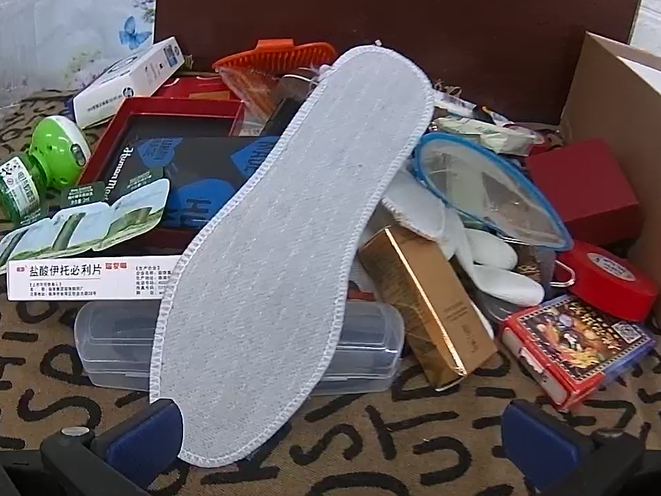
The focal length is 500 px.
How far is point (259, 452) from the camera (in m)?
0.20
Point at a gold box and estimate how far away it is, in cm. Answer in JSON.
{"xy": [433, 310], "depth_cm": 23.1}
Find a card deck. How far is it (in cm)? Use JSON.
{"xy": [575, 347], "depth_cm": 25.2}
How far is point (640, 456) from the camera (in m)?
0.08
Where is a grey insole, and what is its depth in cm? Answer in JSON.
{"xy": [281, 242], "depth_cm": 21.1}
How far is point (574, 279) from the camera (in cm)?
27.8
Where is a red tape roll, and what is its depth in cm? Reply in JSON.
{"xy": [612, 283], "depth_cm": 26.3}
